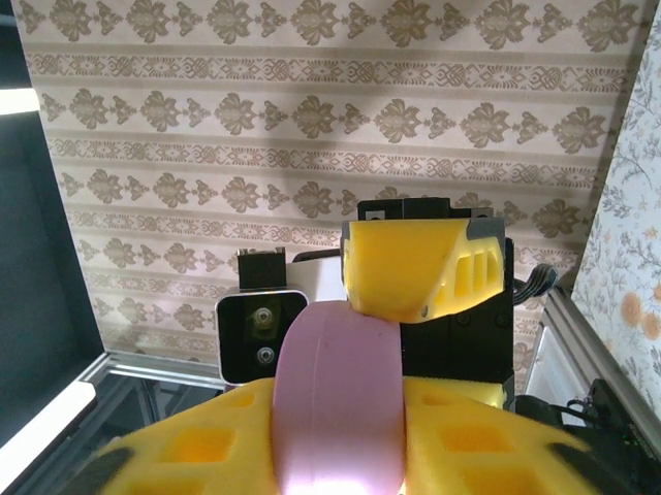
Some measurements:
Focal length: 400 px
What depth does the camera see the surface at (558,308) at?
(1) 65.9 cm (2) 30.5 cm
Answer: (1)
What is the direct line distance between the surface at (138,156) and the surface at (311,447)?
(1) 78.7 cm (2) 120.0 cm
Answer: (1)
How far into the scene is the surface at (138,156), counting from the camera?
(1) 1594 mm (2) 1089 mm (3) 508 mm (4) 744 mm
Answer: (4)
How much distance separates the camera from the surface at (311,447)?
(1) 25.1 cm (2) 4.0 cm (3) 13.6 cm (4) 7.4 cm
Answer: (4)
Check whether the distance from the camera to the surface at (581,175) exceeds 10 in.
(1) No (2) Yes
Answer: (2)
